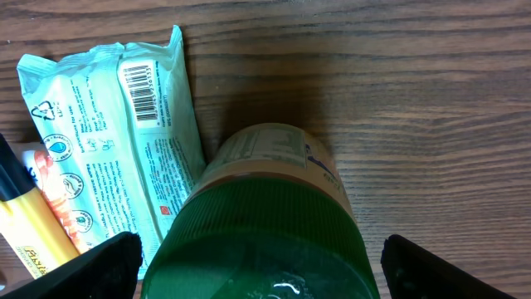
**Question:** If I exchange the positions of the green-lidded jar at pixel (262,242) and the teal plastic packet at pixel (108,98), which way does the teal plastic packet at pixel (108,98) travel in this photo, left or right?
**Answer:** right

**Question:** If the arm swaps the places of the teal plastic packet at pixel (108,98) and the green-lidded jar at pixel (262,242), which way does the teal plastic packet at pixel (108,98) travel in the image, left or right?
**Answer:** right

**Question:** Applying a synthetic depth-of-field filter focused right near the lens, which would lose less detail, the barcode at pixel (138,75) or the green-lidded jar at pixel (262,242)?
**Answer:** the green-lidded jar

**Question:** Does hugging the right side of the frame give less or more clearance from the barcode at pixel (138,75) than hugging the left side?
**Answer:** more

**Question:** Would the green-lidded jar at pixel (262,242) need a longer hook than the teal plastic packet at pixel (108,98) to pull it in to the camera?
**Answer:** no

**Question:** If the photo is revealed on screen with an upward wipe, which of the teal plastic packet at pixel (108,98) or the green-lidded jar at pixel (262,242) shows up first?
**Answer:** the green-lidded jar

